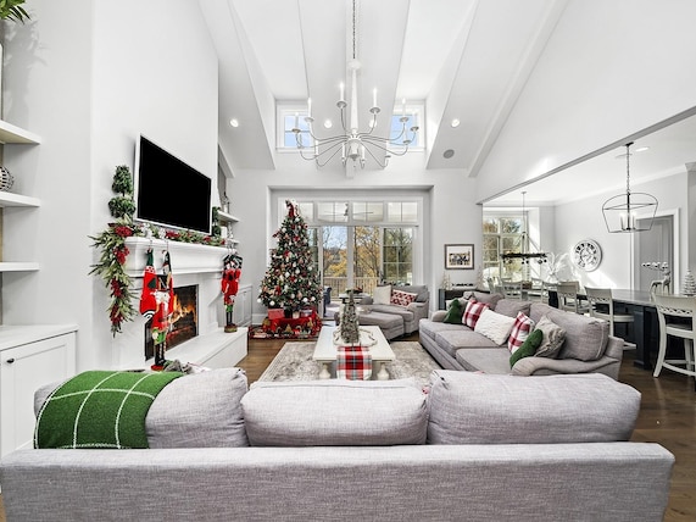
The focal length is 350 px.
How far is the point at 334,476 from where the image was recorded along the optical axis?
1.05m

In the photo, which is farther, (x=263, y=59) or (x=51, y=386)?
(x=263, y=59)

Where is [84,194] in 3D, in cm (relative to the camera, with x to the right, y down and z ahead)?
(-194, -49, 255)

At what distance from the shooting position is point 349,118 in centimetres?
621

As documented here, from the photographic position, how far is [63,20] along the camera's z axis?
101 inches

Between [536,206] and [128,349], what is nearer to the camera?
[128,349]

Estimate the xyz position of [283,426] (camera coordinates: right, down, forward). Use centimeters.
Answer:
(-21, 53, 112)

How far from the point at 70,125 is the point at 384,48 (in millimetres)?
4077

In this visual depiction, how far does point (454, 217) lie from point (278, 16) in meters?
4.72

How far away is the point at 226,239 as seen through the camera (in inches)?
188

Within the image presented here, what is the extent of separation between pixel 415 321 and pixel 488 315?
200cm

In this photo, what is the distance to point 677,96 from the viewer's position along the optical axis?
9.16 feet

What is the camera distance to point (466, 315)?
4428 millimetres

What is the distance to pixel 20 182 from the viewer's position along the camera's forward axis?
2538mm

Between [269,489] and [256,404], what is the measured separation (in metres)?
0.25

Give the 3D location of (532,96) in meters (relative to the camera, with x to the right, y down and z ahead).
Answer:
(2.65, -2.36, 5.04)

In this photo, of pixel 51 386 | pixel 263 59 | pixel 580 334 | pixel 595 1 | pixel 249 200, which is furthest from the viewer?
pixel 249 200

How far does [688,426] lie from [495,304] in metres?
1.98

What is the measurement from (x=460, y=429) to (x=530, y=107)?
5.32 meters

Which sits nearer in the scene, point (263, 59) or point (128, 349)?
point (128, 349)

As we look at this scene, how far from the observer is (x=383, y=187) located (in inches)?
288

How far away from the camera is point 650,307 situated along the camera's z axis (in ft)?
13.9

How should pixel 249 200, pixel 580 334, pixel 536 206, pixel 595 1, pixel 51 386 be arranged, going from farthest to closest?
pixel 536 206 > pixel 249 200 > pixel 595 1 > pixel 580 334 > pixel 51 386
